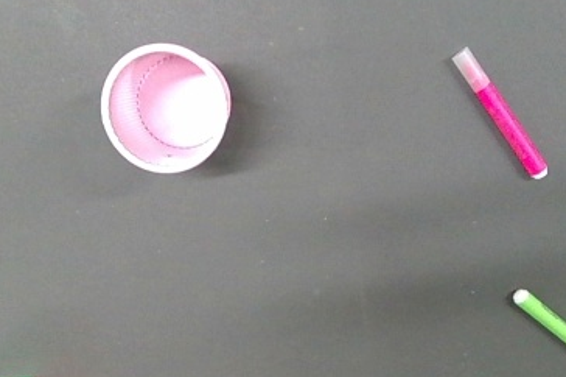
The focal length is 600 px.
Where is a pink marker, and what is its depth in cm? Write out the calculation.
Location: (490, 100)
Endpoints: (460, 51), (543, 177)
Apparent span = √((543 − 460)² + (177 − 51)²) = 151 px
Actual span ≈ 13.2 cm
Distance = focal length × actual span / apparent span = 600 × 13.2 / 151 = 52.5 cm
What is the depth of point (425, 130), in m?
0.526
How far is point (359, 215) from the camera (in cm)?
54.9
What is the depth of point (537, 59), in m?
0.507
